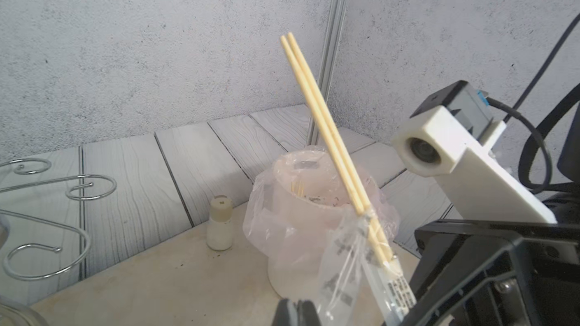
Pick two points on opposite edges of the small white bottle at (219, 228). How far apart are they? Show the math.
Real size ≈ 11.9 cm
Opposite edges: (219, 195), (219, 250)
Size in pixels = 250 - 195 = 55 px
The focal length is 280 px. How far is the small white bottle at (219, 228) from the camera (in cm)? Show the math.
Distance = focal length × real size / size in pixels = 280 × 11.9 / 55 = 60.6 cm
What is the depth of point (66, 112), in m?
0.43
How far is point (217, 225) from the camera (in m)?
0.60
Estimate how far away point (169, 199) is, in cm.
62.1
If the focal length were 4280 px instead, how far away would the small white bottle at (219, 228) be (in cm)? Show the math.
Distance = focal length × real size / size in pixels = 4280 × 11.9 / 55 = 926.0 cm
